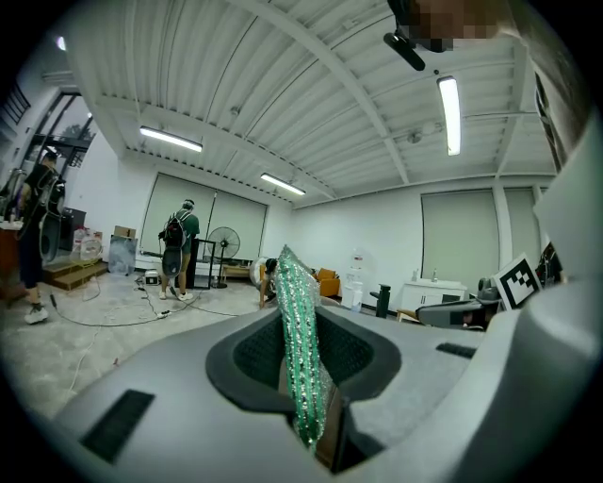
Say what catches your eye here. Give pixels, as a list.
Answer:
- green glittery scouring cloth (300,330)

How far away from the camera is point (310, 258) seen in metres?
4.292

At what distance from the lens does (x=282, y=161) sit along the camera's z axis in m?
2.681

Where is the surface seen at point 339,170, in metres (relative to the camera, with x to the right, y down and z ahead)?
(0.884, -1.457, 2.818)

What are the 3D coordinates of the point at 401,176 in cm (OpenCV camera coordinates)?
(200.7, -118.9, 227.5)

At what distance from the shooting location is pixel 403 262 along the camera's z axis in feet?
7.996

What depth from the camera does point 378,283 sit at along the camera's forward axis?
2719mm

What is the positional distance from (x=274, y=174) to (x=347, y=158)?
5.993 feet

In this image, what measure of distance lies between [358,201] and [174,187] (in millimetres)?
4872

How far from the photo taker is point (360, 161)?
2411 millimetres

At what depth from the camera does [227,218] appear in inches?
154.43

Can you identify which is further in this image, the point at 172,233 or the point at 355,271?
the point at 355,271

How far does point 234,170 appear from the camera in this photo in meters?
3.255

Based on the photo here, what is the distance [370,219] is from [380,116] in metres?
2.220

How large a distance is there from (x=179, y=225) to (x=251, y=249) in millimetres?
2780

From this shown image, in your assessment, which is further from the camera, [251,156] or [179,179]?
[179,179]

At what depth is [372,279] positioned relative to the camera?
2829 millimetres

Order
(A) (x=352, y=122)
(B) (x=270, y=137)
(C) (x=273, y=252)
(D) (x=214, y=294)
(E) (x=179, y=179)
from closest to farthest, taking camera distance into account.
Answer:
(A) (x=352, y=122)
(B) (x=270, y=137)
(D) (x=214, y=294)
(E) (x=179, y=179)
(C) (x=273, y=252)
